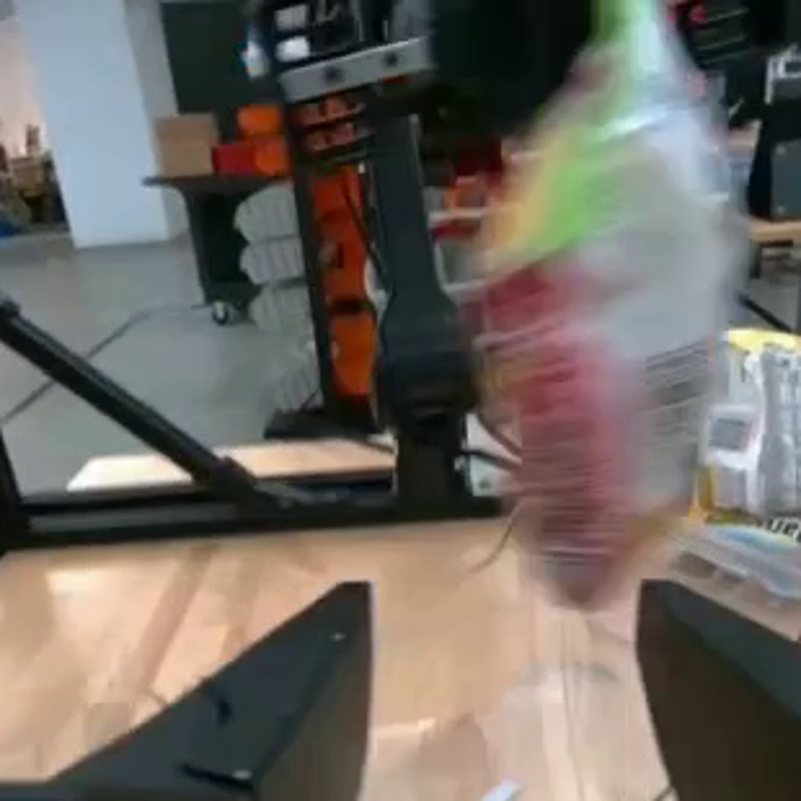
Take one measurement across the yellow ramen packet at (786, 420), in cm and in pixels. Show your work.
Actual span ≈ 12.0 cm
Edge pixels: (785, 514), (787, 333)
Apparent span = √((787 − 785)² + (514 − 333)²) = 181 px
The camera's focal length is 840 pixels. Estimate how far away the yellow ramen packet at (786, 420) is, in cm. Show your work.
Distance from the camera = focal length × actual span / apparent span = 840 × 12.0 / 181 = 55.7 cm
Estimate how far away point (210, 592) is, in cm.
62.8
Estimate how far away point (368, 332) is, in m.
2.790
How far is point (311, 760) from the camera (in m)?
0.072
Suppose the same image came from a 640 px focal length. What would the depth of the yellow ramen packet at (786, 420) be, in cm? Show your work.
Distance from the camera = focal length × actual span / apparent span = 640 × 12.0 / 181 = 42.4 cm
